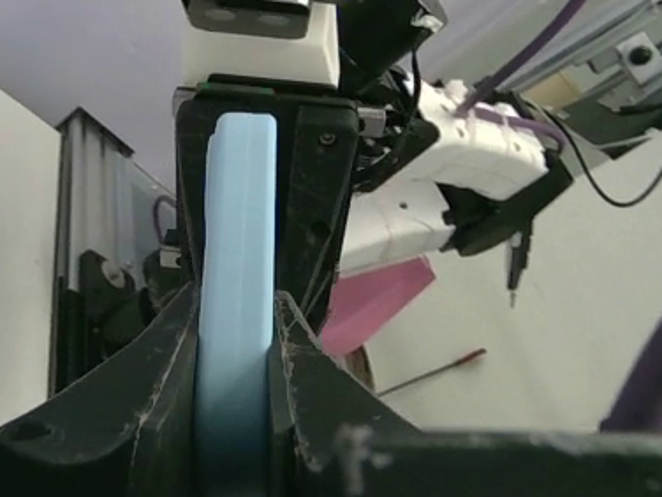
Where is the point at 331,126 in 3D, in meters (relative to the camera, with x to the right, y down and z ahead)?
(0.000, -0.044, 0.251)

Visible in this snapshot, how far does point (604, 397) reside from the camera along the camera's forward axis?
88.75 inches

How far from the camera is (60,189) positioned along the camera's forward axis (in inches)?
26.82

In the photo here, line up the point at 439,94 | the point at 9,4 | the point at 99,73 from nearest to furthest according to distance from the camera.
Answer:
the point at 439,94 < the point at 9,4 < the point at 99,73

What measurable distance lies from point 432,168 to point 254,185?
358mm

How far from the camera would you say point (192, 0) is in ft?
0.673

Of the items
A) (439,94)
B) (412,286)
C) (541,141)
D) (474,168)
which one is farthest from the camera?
(412,286)

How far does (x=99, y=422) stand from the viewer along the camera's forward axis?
7.6 cm

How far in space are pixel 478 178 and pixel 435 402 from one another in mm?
2093

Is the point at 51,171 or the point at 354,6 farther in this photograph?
the point at 51,171

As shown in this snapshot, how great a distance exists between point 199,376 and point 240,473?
0.016m

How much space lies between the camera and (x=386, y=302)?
1.058 m

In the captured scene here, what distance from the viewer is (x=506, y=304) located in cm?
254.8

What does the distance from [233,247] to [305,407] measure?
1.67 inches

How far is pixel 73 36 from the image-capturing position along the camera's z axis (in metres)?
0.699

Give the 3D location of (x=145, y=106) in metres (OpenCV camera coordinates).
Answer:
(-0.219, -0.167, 0.795)

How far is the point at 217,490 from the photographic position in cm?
10.6

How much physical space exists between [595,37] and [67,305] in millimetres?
649

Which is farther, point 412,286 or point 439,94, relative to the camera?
point 412,286

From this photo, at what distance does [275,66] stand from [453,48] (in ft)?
2.301

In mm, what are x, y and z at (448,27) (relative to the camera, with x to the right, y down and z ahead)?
(145, -277, 873)

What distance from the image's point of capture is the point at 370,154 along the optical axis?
367 millimetres
